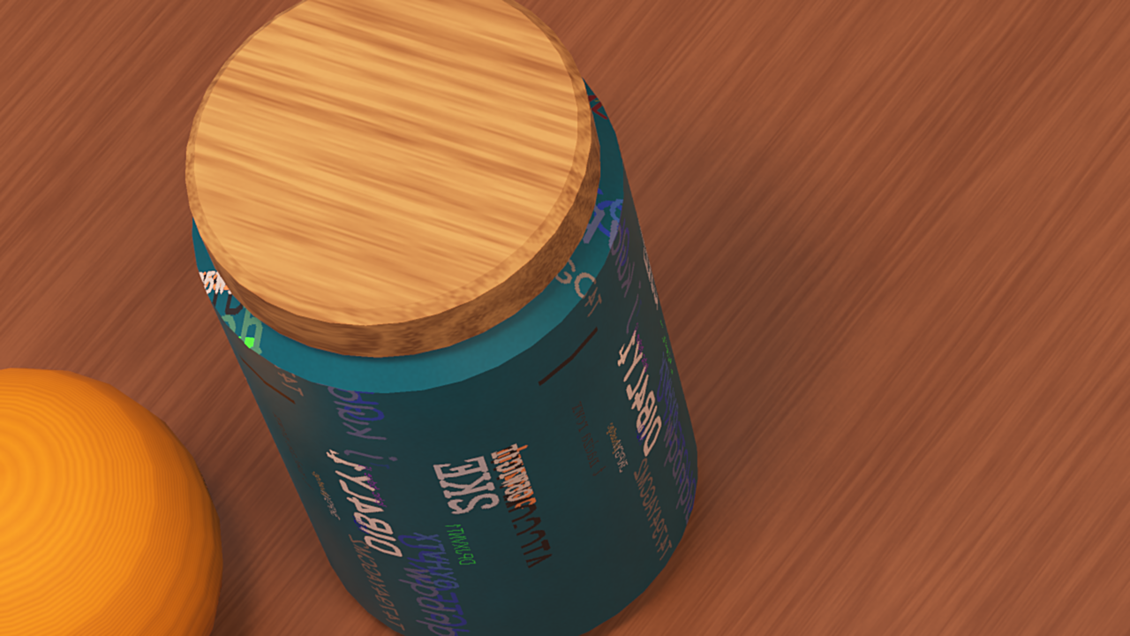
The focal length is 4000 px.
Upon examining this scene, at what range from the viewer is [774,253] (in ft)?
2.661

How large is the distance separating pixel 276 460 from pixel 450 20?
145mm

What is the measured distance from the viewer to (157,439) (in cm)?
75.1

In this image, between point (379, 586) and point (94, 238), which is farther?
point (94, 238)

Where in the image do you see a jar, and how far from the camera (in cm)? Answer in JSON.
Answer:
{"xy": [445, 312], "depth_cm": 66.4}

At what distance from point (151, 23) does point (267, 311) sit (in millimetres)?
203

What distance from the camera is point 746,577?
776 millimetres

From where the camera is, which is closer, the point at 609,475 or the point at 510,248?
the point at 510,248

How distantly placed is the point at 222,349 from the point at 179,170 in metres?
0.046

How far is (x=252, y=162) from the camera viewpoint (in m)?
0.682

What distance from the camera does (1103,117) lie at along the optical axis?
81.5 cm

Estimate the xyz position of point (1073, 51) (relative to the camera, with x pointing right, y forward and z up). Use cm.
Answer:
(10.5, 82.4, 5.5)

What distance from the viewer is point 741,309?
806 mm

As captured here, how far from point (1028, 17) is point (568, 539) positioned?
169 millimetres

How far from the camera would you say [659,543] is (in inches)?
30.10

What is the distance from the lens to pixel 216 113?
0.688 metres

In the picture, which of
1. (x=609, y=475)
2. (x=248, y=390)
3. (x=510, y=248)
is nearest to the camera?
(x=510, y=248)

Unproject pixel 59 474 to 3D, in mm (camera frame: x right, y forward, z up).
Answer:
(-93, 732, -29)
